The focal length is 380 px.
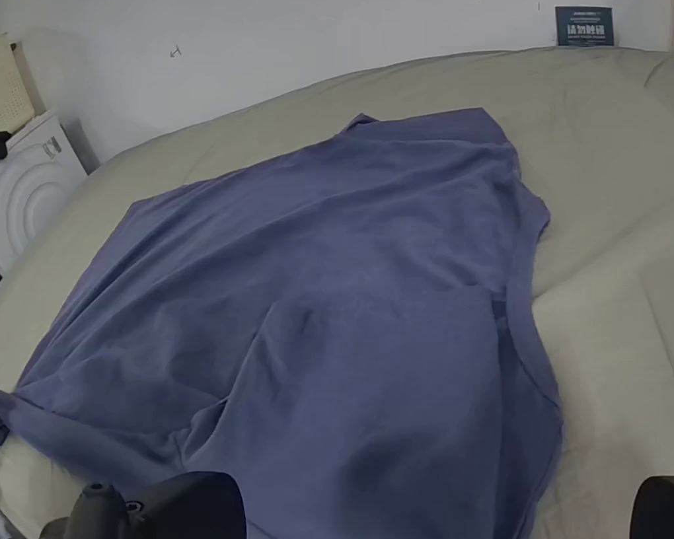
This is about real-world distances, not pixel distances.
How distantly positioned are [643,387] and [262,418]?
23.6cm

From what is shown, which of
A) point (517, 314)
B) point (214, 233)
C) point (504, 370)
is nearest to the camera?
point (504, 370)

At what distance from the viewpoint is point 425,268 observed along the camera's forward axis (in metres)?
0.279

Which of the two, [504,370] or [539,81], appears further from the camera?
[539,81]

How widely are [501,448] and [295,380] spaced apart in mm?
137

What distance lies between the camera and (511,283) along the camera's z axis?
241mm

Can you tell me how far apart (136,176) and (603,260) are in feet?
3.357

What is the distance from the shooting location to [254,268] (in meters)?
0.358

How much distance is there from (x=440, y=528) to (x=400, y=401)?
7.7 cm

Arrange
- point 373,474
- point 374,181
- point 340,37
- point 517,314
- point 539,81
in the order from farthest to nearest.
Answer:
point 340,37 > point 539,81 > point 374,181 > point 517,314 > point 373,474

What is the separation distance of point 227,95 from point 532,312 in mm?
1256

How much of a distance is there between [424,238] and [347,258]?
6.7cm

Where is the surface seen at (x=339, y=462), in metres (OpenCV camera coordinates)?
(-0.003, 0.104, 0.188)

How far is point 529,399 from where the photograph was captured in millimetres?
180

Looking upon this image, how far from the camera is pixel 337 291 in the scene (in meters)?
0.295

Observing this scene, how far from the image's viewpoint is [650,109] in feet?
1.223

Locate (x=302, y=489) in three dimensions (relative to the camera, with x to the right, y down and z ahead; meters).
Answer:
(-0.025, 0.119, 0.186)

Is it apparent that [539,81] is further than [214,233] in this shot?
Yes

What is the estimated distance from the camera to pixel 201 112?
49.21 inches

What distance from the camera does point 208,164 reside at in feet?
2.281

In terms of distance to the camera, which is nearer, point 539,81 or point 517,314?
point 517,314

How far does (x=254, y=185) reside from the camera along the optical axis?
0.492 metres

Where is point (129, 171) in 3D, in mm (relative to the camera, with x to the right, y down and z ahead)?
(-619, -286, 1002)
